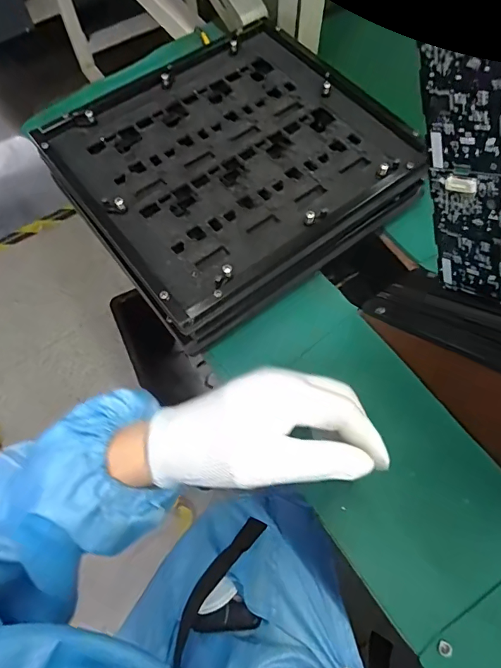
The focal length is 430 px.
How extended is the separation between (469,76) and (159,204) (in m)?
0.257

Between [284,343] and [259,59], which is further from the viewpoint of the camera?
[259,59]

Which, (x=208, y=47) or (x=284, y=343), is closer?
(x=284, y=343)

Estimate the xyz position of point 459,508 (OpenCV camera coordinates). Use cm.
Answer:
(17.1, 14.3, 35.2)

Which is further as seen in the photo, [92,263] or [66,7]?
[66,7]

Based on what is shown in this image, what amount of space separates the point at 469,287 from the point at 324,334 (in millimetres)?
130

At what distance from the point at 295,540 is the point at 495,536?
0.759ft

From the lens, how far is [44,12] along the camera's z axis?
5.263 ft

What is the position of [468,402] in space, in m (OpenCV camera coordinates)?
(0.201, 0.063, 0.397)

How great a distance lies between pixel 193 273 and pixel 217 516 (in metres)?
0.321

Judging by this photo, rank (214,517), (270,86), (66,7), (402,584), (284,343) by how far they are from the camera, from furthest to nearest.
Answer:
1. (66,7)
2. (214,517)
3. (270,86)
4. (284,343)
5. (402,584)

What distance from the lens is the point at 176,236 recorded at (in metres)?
0.381

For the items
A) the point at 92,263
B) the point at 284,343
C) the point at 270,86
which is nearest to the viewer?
the point at 284,343

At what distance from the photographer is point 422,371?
0.431 m

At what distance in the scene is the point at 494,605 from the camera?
1.059 ft

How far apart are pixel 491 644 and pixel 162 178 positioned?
47.1cm

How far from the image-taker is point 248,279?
35.5cm

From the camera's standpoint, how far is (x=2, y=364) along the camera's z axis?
114.5cm

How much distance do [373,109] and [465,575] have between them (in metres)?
0.433

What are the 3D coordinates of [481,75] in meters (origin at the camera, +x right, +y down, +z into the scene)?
(0.130, -0.146, 0.243)

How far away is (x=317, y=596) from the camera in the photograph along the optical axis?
0.457 meters

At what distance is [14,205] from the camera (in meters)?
1.461

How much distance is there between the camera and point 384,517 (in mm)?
351
